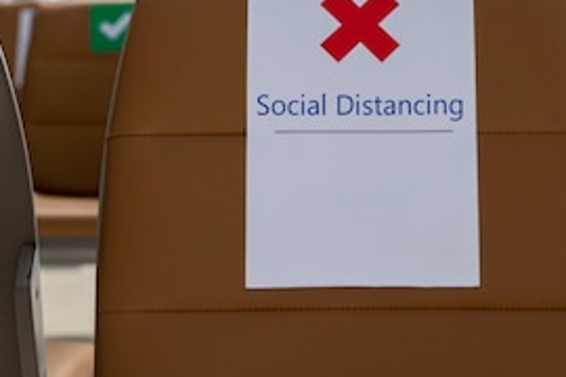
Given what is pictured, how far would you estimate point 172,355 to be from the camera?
5.24 feet

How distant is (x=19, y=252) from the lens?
193 cm

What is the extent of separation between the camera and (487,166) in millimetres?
1616

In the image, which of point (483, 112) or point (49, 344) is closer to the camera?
point (483, 112)

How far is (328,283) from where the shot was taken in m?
1.61

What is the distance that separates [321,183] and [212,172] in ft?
0.36

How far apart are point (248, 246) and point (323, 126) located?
0.14 metres

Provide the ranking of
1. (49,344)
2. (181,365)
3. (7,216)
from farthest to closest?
(49,344)
(7,216)
(181,365)

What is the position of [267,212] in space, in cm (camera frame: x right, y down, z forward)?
(-2, 2, 161)

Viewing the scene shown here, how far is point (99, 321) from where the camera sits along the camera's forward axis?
1.60 meters

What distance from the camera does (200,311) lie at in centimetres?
160

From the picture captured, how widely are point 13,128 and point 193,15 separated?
356mm

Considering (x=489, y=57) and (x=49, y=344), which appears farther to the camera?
(x=49, y=344)

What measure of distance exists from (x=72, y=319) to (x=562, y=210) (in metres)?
2.47

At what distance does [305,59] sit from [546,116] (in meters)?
0.25

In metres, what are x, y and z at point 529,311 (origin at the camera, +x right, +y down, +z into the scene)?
(0.25, 0.12, 1.60)

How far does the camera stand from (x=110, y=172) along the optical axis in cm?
162

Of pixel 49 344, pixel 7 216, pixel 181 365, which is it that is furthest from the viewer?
pixel 49 344

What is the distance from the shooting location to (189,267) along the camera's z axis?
1601 mm

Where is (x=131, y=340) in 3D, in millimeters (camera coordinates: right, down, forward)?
(-149, 149, 1593)

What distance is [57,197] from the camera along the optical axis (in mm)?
3736

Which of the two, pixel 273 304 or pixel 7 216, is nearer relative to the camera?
pixel 273 304

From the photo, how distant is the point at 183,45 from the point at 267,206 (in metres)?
0.18
